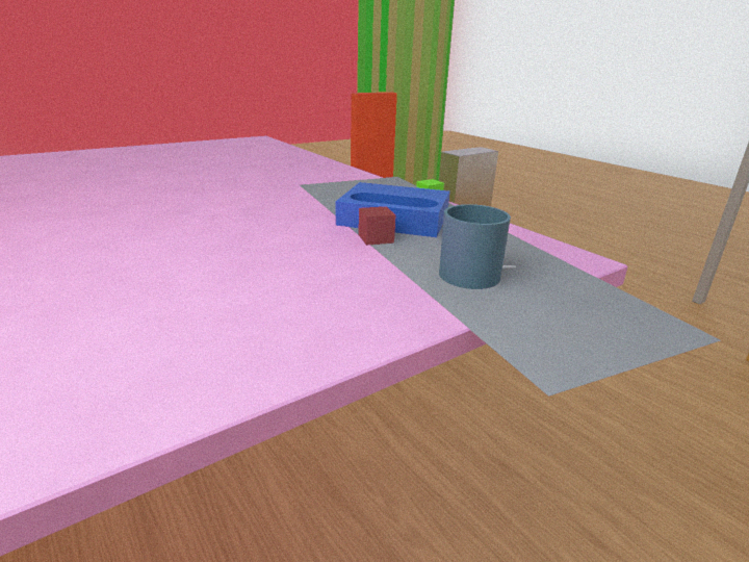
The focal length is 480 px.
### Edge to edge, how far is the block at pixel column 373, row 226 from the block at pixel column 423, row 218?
0.7 cm

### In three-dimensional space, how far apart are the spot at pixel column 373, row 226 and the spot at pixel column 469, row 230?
17.0 cm

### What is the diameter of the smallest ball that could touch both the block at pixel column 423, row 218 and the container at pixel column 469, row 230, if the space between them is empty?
9.4 cm

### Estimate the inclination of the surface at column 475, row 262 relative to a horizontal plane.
89 degrees

